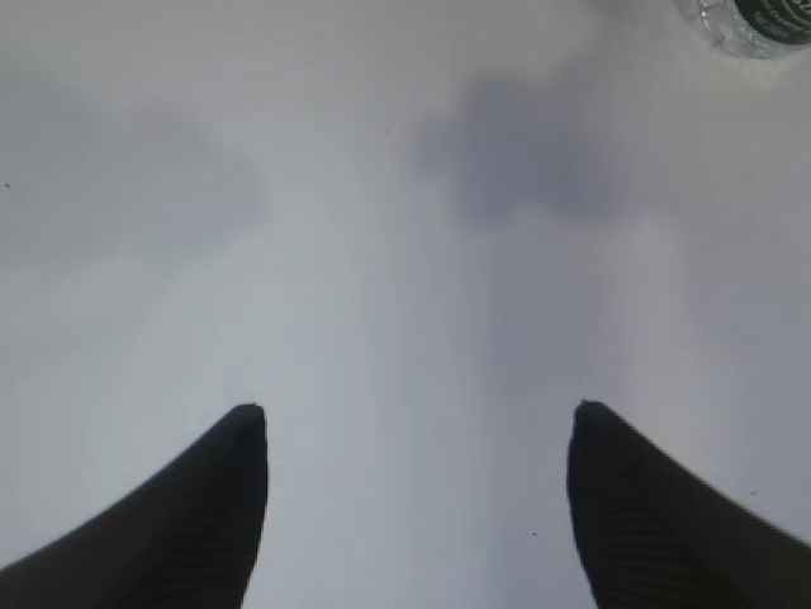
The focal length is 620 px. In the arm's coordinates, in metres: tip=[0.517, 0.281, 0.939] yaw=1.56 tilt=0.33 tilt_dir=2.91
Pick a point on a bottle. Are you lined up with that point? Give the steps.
Bottle: pixel (750, 28)
Where the gripper would land: (385, 336)
Gap right in the image ≈ 0.149 m
Gap up in the image ≈ 0.133 m
Image right, in the arm's axes = (cos(yaw), sin(yaw)) = (cos(1.56), sin(1.56)) = (0.011, 1.000)
Image up, in the arm's axes = (-sin(yaw), cos(yaw)) = (-1.000, 0.011)
Move = gap right * image right + gap up * image up = 0.149 * (0.011, 1.000) + 0.133 * (-1.000, 0.011) = (-0.131, 0.150) m
Target = tip + move = (0.517, 0.281) + (-0.131, 0.150) = (0.386, 0.431) m
Length of the move = sqrt((-0.131)^2 + 0.150^2) = 0.199 m
Lined up (within 0.02 m)? 0.199 >= 0.02, so no
